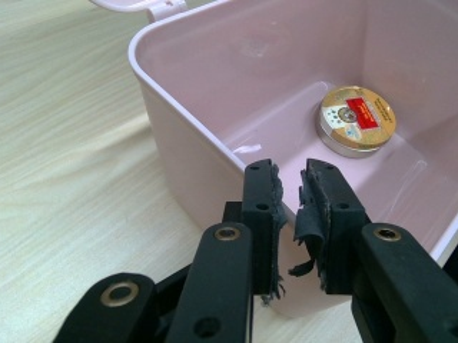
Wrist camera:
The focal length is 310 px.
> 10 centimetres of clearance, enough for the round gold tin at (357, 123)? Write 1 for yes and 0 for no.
1
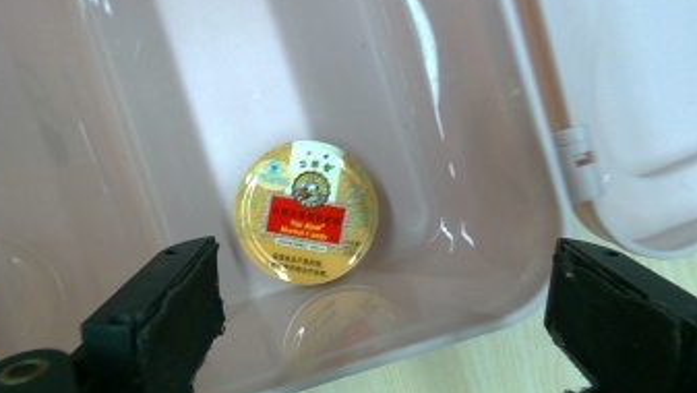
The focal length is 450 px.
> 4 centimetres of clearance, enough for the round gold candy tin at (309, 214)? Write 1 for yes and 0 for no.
0
